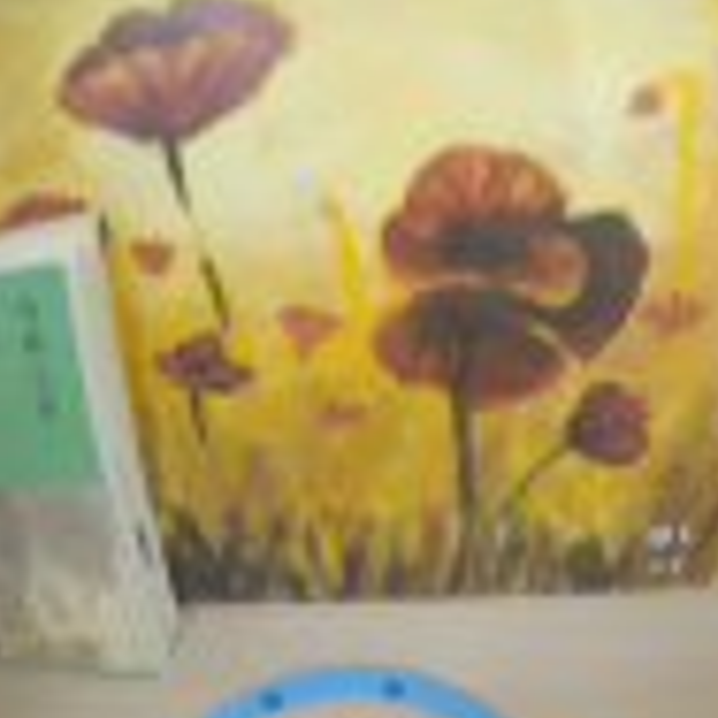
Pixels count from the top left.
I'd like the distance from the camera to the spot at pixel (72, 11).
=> 258mm.
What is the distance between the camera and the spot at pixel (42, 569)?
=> 316mm.
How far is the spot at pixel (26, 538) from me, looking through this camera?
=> 310mm.
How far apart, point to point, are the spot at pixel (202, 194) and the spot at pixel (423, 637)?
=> 260mm.
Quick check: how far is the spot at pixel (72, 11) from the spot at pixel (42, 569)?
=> 284mm.
